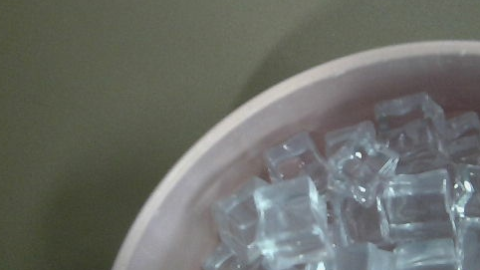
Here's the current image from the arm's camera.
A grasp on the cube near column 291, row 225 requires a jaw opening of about 2.4 cm.
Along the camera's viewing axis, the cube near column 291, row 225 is 15.4 cm out.
